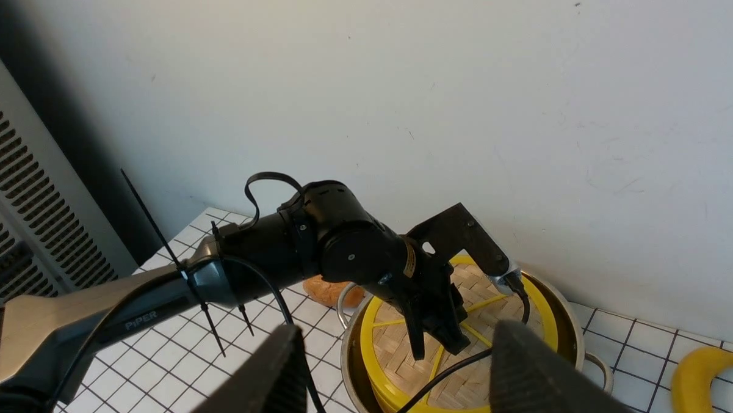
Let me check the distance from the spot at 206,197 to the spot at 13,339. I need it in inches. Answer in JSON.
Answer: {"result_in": 27.7}
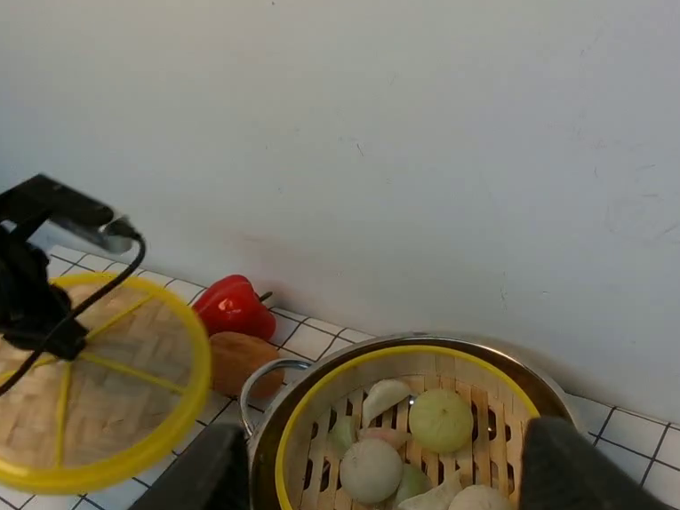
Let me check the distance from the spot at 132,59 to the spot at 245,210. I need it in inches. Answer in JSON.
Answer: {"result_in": 7.1}
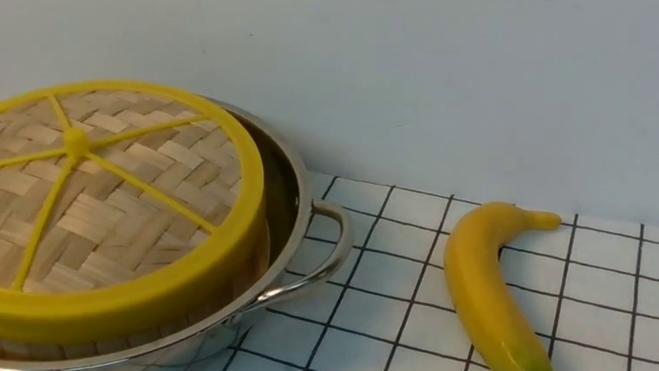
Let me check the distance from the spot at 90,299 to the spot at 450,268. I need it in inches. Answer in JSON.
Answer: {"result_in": 9.2}
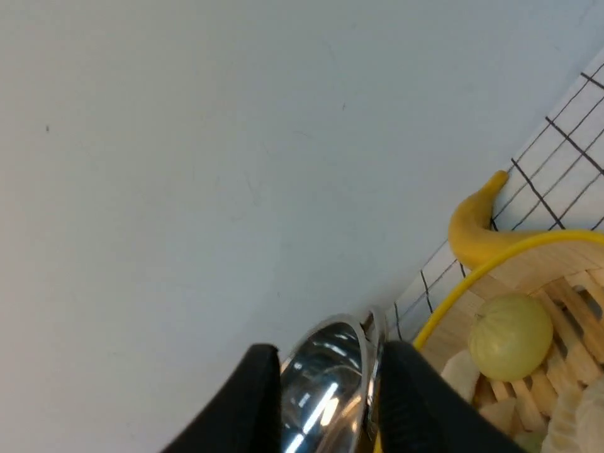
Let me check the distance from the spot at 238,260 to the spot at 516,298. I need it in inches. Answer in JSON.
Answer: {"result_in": 13.3}
